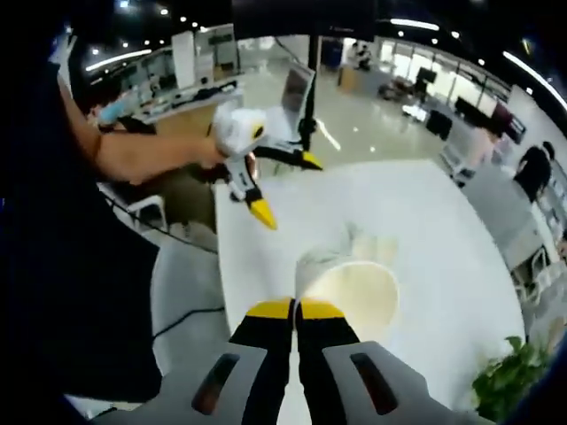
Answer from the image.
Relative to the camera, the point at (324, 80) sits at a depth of 4.235 m.
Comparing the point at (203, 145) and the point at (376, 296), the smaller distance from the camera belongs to the point at (376, 296).
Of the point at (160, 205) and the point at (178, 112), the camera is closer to the point at (160, 205).
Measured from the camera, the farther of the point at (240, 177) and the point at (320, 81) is the point at (320, 81).
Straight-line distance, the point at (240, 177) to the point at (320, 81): 5.751 m.
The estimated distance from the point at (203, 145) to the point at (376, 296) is 0.323 m.
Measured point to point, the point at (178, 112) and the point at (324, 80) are 4.465 m apart.
